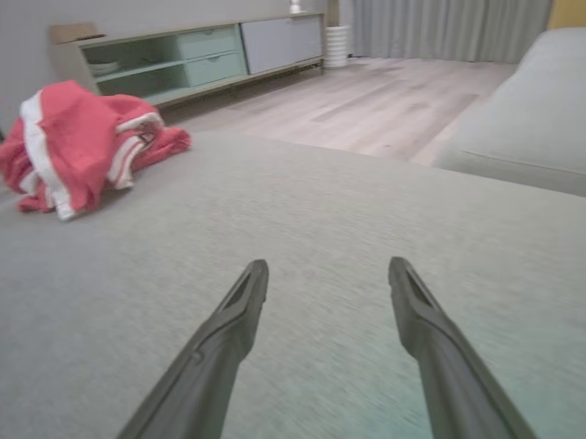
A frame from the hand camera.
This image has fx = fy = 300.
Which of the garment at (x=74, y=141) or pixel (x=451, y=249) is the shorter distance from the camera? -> pixel (x=451, y=249)
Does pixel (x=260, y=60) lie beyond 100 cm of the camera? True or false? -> true
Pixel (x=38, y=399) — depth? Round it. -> 16 cm
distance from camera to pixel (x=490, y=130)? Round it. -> 46 cm
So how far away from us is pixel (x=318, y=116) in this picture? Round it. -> 186 cm
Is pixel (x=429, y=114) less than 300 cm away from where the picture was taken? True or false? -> true
